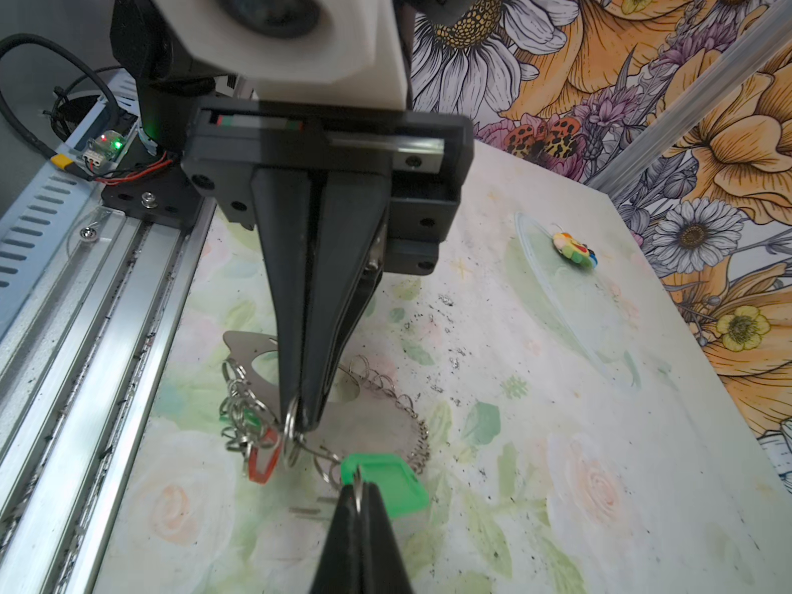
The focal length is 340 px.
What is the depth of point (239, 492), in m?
0.210
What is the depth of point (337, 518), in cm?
7.5
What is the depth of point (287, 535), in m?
0.208
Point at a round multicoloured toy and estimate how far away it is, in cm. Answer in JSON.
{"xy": [567, 246], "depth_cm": 49.1}
